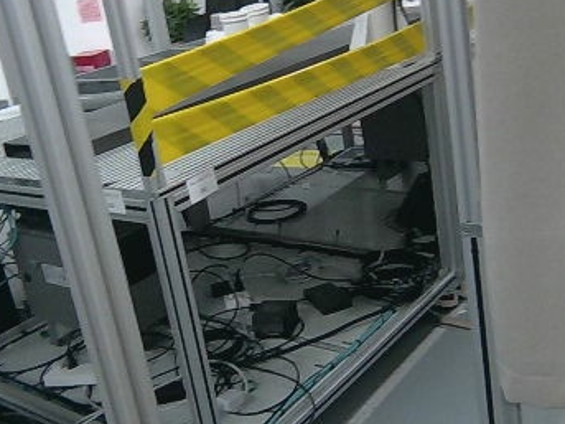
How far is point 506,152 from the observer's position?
0.94 m

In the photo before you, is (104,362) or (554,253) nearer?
(104,362)

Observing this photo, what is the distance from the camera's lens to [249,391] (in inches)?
79.28

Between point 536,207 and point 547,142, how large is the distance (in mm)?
83

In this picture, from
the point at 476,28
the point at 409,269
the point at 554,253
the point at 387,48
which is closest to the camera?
the point at 476,28

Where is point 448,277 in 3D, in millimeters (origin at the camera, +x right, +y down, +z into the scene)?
(534, 211, 2470)

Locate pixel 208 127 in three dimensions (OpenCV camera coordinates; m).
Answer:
(-0.153, -0.174, 1.574)

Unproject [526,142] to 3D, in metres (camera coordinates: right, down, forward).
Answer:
(0.298, -0.085, 0.937)

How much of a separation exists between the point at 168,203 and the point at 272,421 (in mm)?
696

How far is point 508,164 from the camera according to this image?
949 millimetres

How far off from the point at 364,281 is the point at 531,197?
1.57 metres

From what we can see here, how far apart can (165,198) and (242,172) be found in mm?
236

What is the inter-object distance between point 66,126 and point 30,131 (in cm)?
2.4

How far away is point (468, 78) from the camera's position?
97.6 centimetres

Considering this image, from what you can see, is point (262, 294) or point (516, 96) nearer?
point (516, 96)

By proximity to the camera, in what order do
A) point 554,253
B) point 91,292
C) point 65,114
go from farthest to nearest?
point 554,253 → point 91,292 → point 65,114

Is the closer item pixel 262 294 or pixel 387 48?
pixel 387 48

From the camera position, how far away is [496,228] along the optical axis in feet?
3.22

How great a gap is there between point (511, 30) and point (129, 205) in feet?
2.77

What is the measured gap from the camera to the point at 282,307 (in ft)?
7.61

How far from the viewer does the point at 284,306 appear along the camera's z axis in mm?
2326

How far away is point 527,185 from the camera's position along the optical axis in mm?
954

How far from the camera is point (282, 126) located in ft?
5.74
